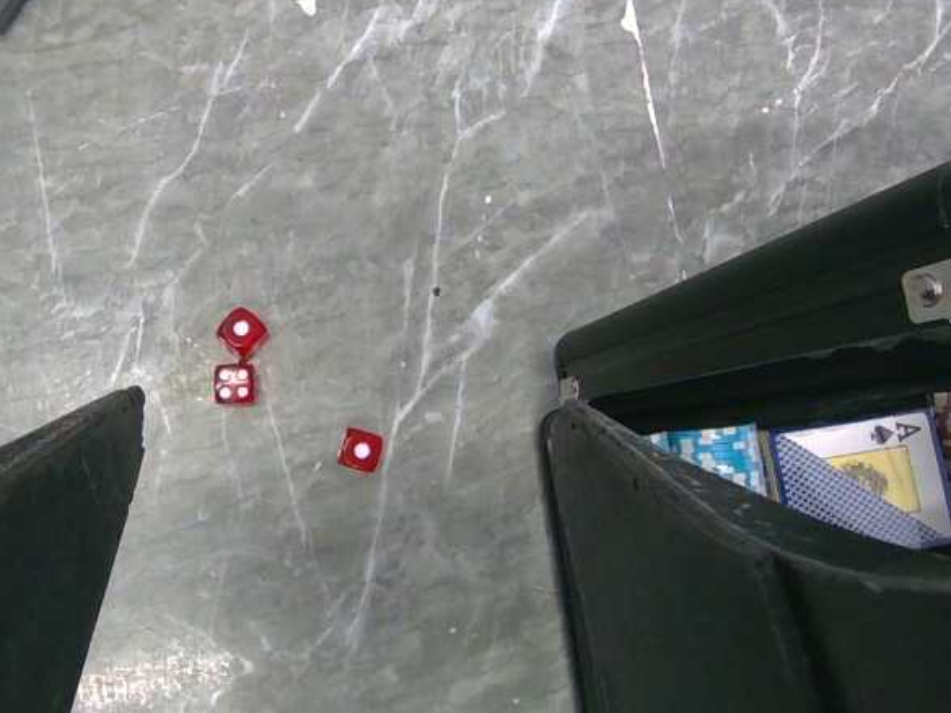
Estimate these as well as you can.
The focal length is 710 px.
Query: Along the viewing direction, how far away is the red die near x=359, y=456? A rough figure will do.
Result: About 31 centimeters.
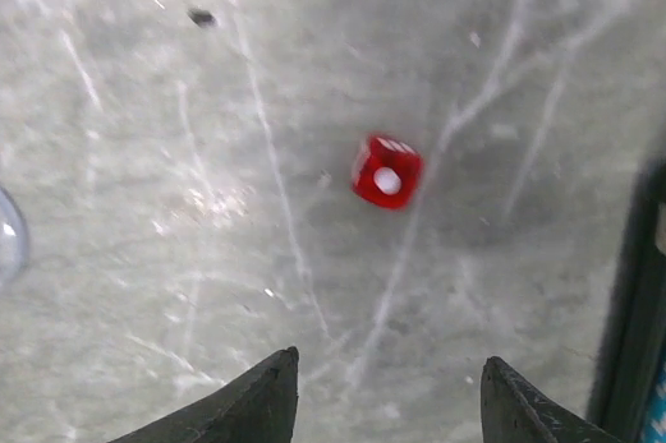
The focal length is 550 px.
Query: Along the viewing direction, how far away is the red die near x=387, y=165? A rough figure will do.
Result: About 16 centimeters.
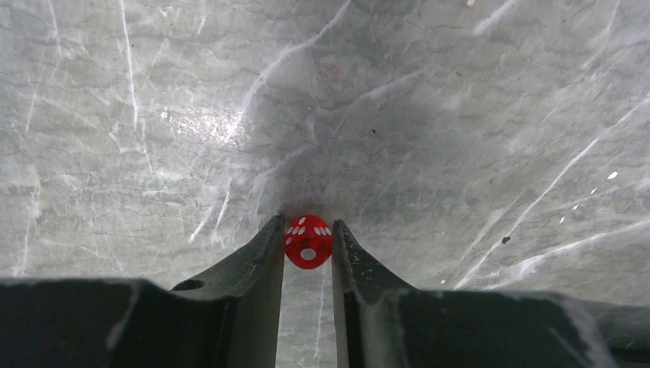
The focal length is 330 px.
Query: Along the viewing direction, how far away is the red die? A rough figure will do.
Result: About 14 centimeters.
